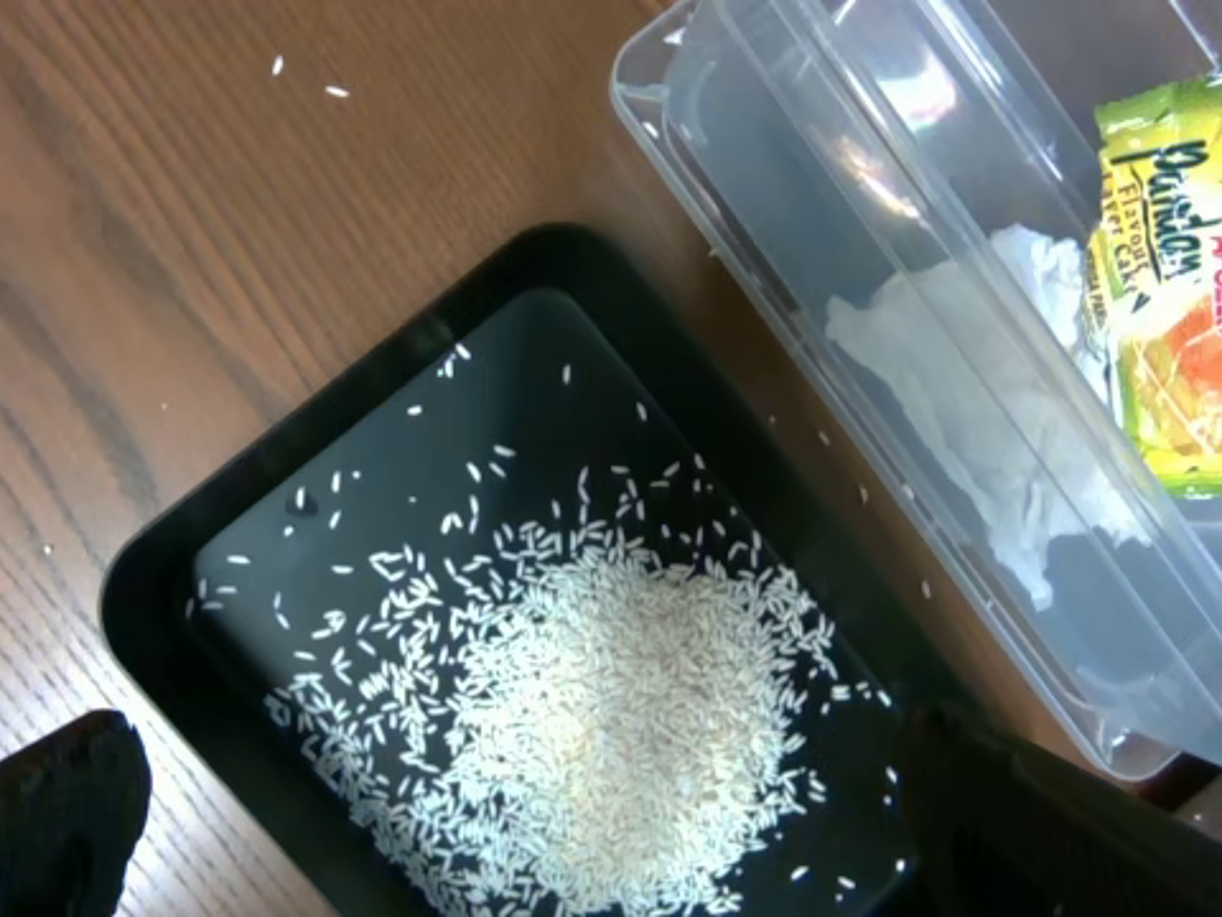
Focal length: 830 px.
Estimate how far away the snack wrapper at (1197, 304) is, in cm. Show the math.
Physical size ≈ 13.0 cm
Edges: (1181, 82), (1212, 493)
Size in pixels = √((1212 − 1181)² + (493 − 82)²) = 412 px
Distance from the camera = focal length × physical size / size in pixels = 830 × 13.0 / 412 = 26.2 cm
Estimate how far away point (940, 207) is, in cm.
20.0
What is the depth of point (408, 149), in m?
0.284
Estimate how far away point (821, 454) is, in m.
0.299
